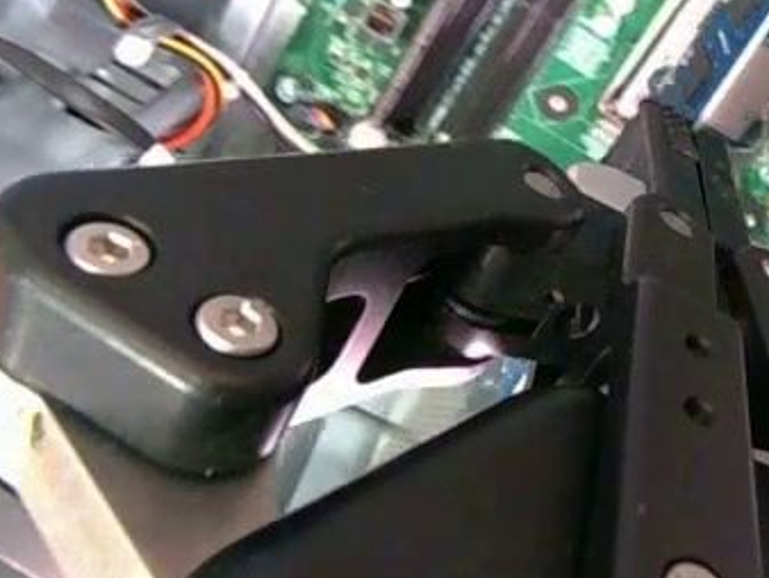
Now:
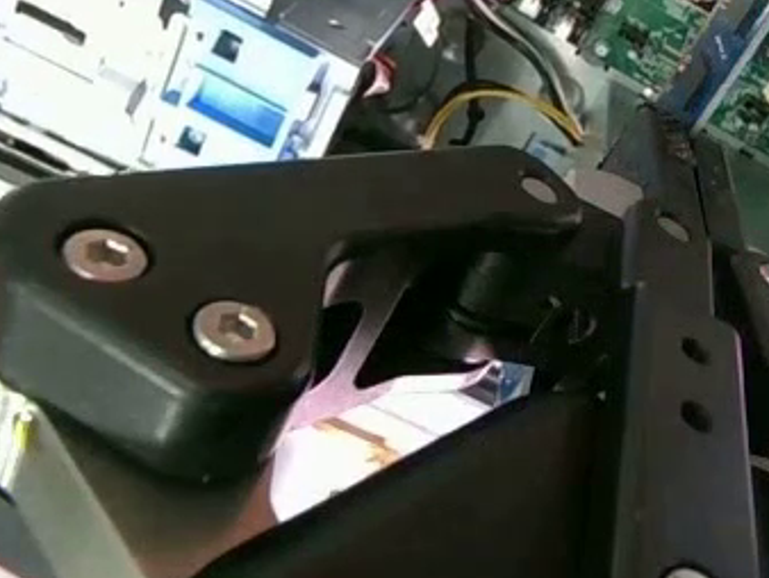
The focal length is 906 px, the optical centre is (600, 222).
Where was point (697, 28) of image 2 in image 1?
hidden
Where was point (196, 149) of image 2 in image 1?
out of view
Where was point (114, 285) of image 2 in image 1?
on the gripper
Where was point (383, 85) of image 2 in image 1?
hidden
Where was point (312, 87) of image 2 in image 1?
out of view
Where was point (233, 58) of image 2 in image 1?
out of view
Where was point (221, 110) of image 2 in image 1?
out of view
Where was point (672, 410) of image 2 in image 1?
on the gripper
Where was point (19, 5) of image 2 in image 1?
out of view
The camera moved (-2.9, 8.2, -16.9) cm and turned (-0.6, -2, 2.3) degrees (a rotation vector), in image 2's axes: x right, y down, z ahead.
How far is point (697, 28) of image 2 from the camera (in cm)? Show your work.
In image 1: hidden, so can't triangulate
Depth by eye ≈ 46.5 cm
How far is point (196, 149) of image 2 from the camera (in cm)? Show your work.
In image 1: out of view, so can't triangulate
Depth by eye ≈ 34.2 cm
